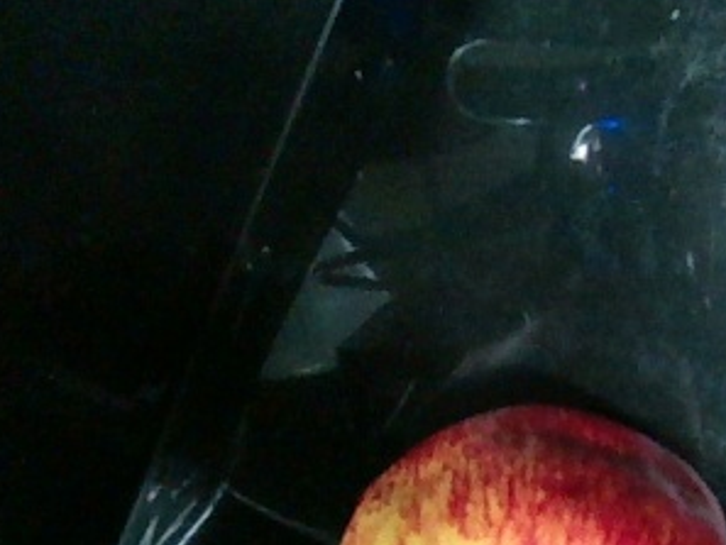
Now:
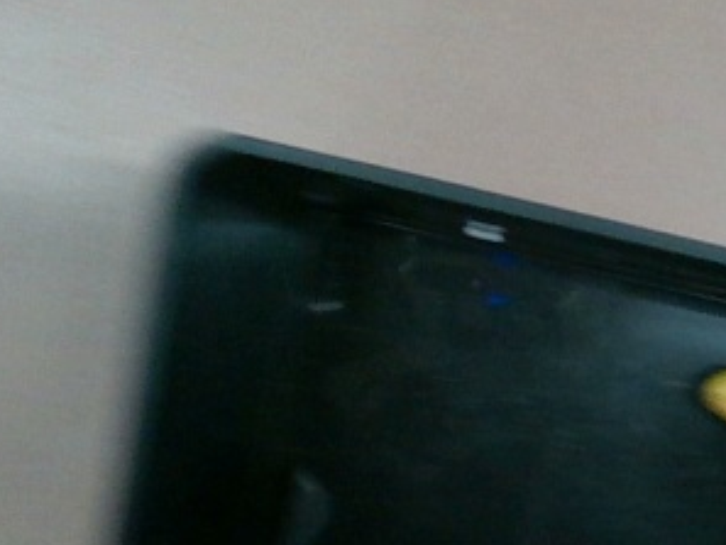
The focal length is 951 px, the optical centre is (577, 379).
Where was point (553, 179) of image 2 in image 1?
out of view
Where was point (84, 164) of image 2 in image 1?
out of view
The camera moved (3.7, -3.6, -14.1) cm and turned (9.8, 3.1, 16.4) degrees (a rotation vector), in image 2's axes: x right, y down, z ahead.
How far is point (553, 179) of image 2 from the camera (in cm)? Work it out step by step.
In image 1: out of view, so can't triangulate
Estimated depth ≈ 30.4 cm
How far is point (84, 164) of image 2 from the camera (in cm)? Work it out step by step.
In image 1: out of view, so can't triangulate
Estimated depth ≈ 29.6 cm
